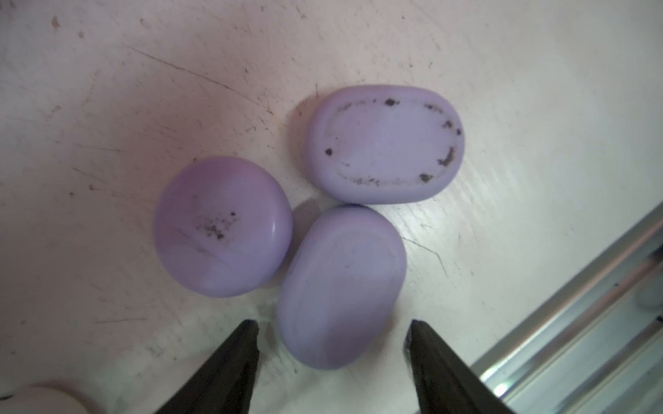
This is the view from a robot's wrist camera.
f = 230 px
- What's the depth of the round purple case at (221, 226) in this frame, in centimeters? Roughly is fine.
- approx. 8 cm
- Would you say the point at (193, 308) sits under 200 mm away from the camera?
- yes
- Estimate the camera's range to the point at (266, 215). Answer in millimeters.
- approx. 81 mm
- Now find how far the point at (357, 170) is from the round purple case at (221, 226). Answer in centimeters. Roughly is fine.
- approx. 5 cm
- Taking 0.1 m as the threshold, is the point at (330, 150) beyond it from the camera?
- no
